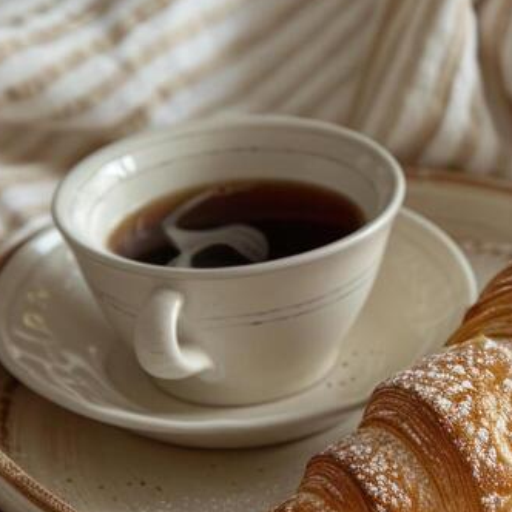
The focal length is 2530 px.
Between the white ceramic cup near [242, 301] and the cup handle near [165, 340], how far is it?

1.0 inches

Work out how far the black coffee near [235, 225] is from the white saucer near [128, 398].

2.4 inches

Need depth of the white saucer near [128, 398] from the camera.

29.1 inches

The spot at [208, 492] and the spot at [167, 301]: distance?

2.2 inches

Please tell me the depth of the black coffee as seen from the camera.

29.9 inches

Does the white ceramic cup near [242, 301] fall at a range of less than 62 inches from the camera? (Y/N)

Y

